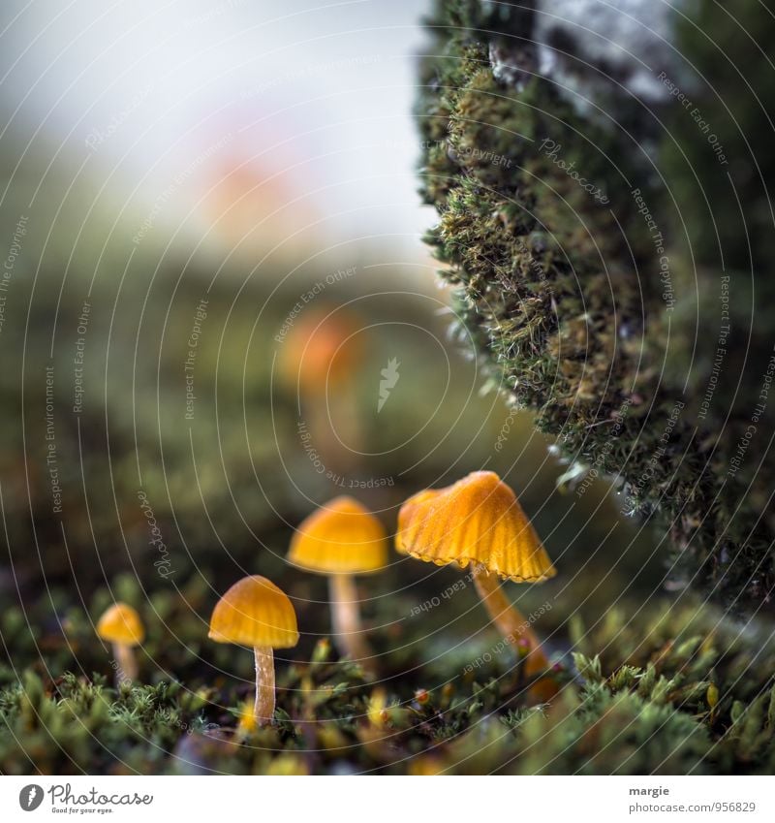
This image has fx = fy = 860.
Could you estimate how far the mushroom stem at (510, 620) is from the camera?
1. 71 millimetres
2. 34 millimetres
3. 16 millimetres
4. 149 millimetres
1. 71 millimetres
Along the viewing direction, how far away is the tiny mushroom at (483, 549)?
1. 61 millimetres
2. 29 millimetres
1. 61 millimetres
Quick one: depth of pixel (673, 631)?
1. 134 millimetres
2. 70 millimetres
2. 70 millimetres
How far is pixel (527, 543) from where the picture was taken?
1. 33 millimetres
2. 114 millimetres
3. 211 millimetres
4. 62 millimetres
4. 62 millimetres
how far away is pixel (533, 662) from the camera in this shot
1. 68 millimetres
2. 46 millimetres
3. 150 millimetres
4. 101 millimetres
1. 68 millimetres
is pixel (477, 84) closer than 110 millimetres to the camera
1. Yes
2. No
1. Yes
